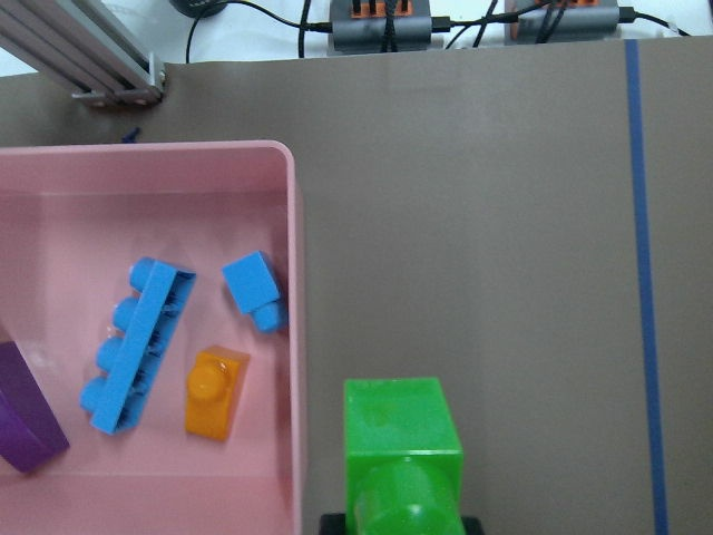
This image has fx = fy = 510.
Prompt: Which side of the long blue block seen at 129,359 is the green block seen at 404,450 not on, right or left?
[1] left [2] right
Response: [1] left

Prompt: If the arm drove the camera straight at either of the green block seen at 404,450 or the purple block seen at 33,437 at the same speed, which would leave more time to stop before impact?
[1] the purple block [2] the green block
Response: [1] the purple block

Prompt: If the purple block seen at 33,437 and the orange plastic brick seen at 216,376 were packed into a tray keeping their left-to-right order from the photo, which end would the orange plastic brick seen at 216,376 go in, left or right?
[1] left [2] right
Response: [2] right

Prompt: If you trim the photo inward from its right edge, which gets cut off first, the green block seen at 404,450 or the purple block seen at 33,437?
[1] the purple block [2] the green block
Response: [2] the green block

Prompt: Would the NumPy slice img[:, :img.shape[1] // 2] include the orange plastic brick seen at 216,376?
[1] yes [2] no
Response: [1] yes

